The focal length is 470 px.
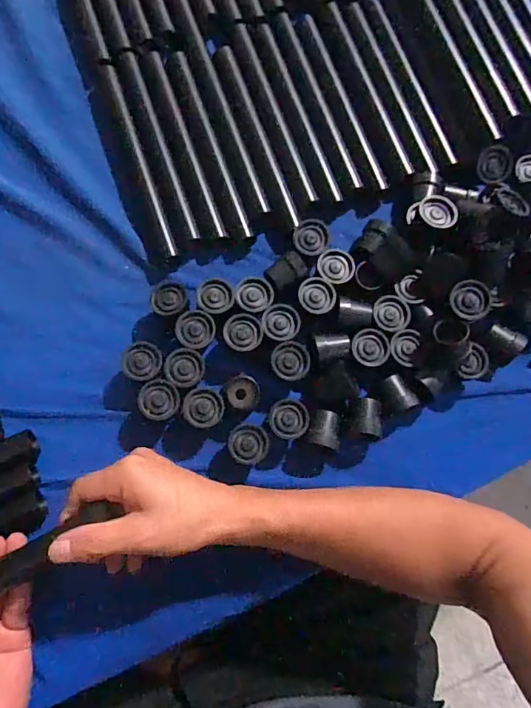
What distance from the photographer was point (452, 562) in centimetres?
35.5

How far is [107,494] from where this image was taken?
0.33m

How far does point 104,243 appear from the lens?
457 millimetres

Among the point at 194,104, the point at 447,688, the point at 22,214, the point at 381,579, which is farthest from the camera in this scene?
the point at 447,688

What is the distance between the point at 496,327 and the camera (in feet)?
1.51

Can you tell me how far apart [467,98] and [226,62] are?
0.833ft

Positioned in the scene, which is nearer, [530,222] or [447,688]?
[530,222]

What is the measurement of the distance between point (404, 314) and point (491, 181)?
163 millimetres

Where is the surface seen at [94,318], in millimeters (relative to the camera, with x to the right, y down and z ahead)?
(-167, -33, 442)

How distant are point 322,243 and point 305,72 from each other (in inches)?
7.90

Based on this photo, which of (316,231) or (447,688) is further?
(447,688)

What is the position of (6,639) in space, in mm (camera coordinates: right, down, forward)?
(-201, 221, 338)

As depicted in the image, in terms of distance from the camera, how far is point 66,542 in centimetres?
30.7

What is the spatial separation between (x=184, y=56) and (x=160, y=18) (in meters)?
0.05

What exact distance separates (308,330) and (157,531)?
0.707 feet

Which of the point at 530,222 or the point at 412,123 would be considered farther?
the point at 412,123

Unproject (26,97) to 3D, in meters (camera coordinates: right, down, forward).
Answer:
(-0.250, -0.264, 0.481)

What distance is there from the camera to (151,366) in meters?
0.41

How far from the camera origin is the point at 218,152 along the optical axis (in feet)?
1.57

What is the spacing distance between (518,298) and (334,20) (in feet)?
1.17

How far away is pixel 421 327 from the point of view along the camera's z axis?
449mm

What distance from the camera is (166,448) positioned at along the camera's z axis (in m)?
0.42

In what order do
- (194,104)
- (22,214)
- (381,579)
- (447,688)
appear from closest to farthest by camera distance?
1. (381,579)
2. (22,214)
3. (194,104)
4. (447,688)
